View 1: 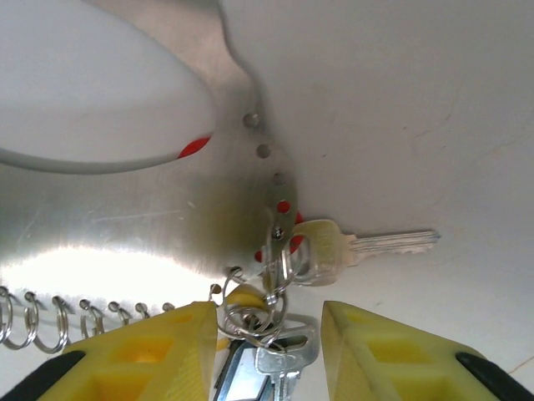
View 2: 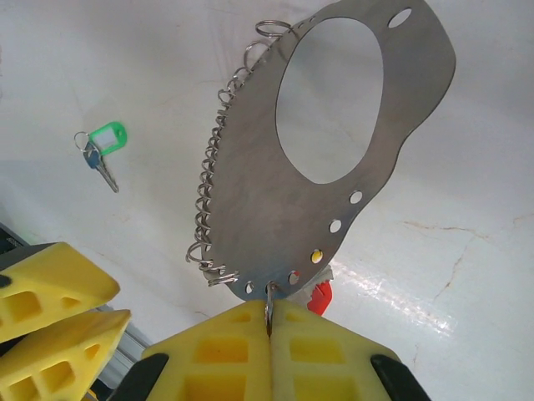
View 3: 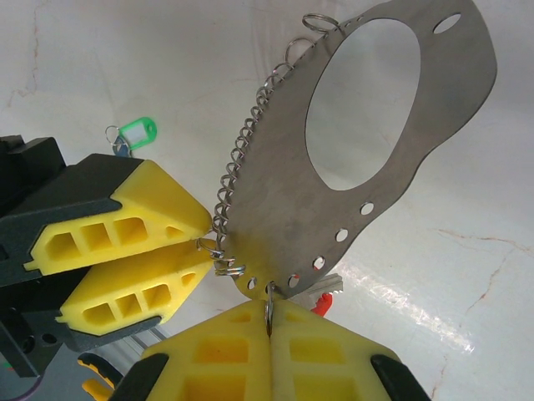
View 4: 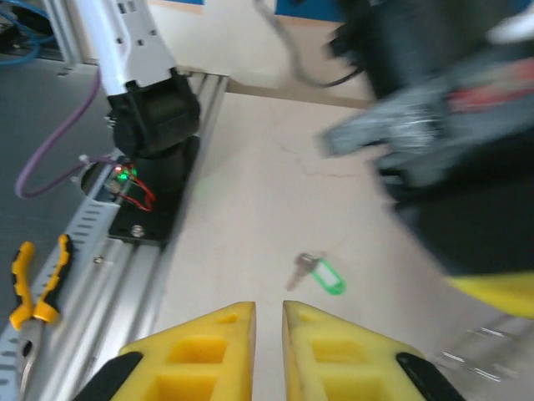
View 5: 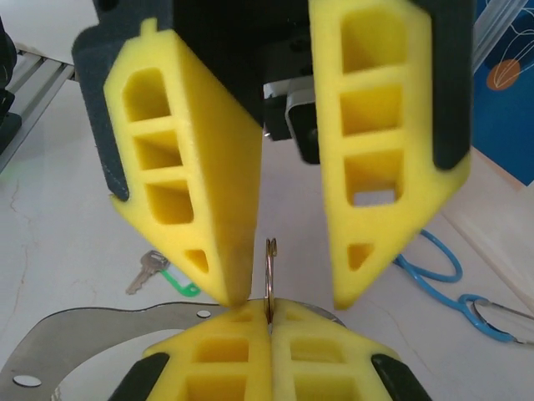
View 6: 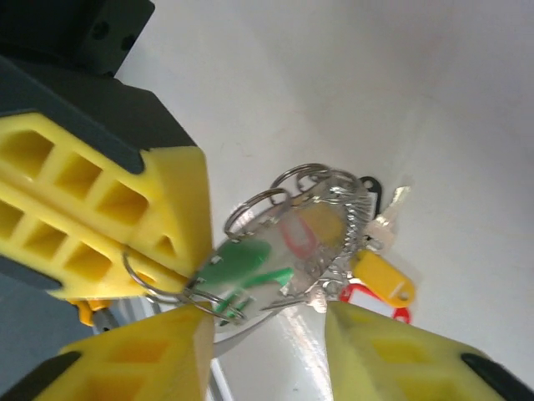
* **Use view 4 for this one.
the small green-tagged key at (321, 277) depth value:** 14 in.
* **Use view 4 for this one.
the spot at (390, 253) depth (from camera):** 16 in.
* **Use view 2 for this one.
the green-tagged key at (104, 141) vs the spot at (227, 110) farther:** The green-tagged key at (104, 141).
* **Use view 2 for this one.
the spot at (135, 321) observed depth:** 13 in.
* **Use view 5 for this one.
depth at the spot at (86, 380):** 8 in.
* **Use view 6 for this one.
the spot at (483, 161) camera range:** 9 in.
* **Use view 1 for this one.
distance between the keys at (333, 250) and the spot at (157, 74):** 3 in.
